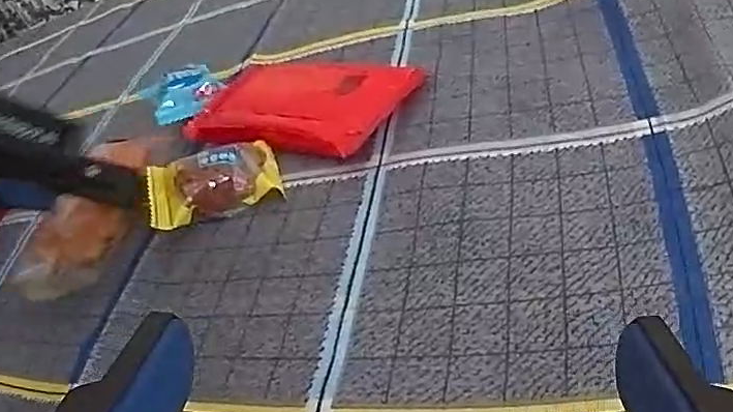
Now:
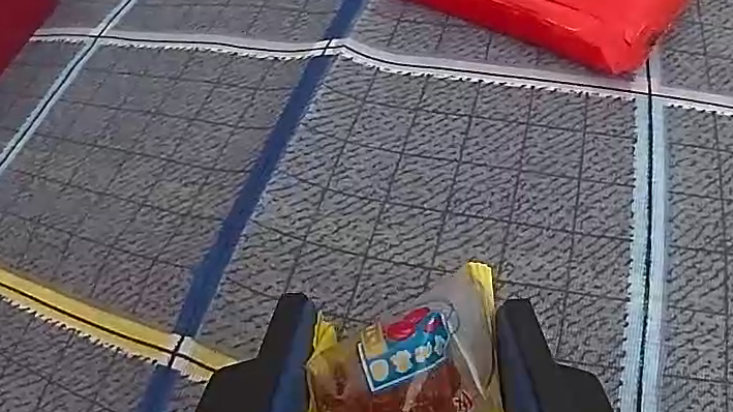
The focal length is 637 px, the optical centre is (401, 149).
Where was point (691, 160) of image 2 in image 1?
[398, 205]
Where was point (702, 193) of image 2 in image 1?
[401, 227]
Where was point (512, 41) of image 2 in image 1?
[289, 155]
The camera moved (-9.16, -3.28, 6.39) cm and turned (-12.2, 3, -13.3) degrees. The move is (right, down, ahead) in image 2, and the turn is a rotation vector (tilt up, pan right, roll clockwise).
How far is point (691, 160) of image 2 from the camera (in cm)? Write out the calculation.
Same point in image 1: (398, 205)
Lens distortion: too large to triangulate
Depth ≈ 16.2 cm
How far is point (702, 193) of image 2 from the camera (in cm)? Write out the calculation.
Same point in image 1: (401, 227)
Lens distortion: too large to triangulate
Depth ≈ 15.4 cm
